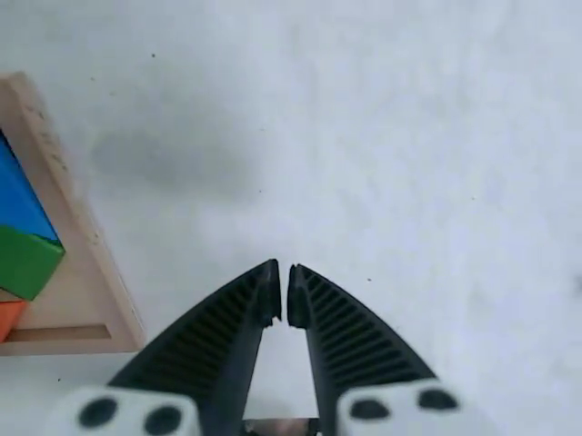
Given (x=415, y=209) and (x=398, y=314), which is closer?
(x=415, y=209)

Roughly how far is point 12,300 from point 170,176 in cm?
8.8

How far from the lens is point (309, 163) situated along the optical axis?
13.5 cm

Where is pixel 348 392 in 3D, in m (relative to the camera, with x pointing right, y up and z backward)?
(0.009, -0.033, -0.079)

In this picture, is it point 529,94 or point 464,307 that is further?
point 464,307

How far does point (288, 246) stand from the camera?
6.08 inches

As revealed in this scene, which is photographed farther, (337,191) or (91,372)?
(91,372)

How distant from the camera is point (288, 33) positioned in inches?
4.45

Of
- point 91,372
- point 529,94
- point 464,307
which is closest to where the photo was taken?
point 529,94

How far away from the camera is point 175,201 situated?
0.478 feet

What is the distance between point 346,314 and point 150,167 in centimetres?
8.2

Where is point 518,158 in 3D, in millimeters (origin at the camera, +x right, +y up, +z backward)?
(68, 19, -130)

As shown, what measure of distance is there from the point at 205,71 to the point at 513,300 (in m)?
0.14

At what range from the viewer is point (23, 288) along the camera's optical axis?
0.518 ft

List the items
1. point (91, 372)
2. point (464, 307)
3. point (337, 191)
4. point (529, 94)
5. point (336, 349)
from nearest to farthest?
point (336, 349) → point (529, 94) → point (337, 191) → point (464, 307) → point (91, 372)

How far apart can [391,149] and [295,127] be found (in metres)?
0.03

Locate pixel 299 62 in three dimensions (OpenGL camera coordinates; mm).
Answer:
(-1, 45, -117)

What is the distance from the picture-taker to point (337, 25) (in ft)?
0.37

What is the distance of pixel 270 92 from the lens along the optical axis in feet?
0.40

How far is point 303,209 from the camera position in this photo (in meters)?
0.14

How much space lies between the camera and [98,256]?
6.03 inches

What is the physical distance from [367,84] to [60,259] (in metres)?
0.13

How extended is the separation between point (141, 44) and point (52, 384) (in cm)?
19.0
